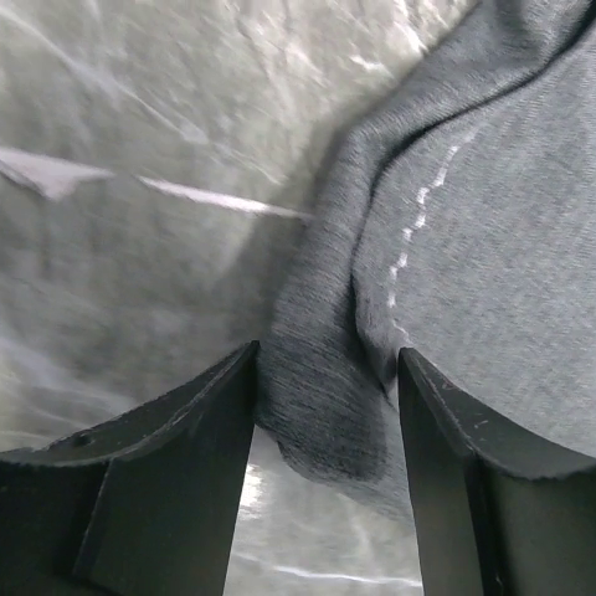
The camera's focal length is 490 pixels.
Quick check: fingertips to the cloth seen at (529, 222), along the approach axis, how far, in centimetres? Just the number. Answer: 7.3
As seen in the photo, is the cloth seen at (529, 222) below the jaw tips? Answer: no
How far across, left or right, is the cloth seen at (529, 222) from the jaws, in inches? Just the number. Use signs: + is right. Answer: 3.2
